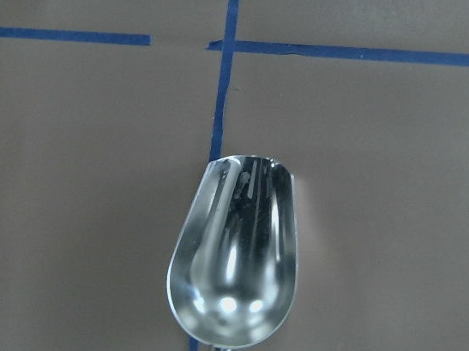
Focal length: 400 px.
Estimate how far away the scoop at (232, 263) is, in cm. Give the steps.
Physical size: about 15.1 cm
Edges: (232, 156), (232, 348)
Size in pixels = 348 - 156 = 192 px
Depth = focal length * physical size / size in pixels = 400 * 15.1 / 192 = 31.5 cm
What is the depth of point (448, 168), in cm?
31.5
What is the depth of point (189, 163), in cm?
34.7
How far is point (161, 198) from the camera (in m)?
0.350
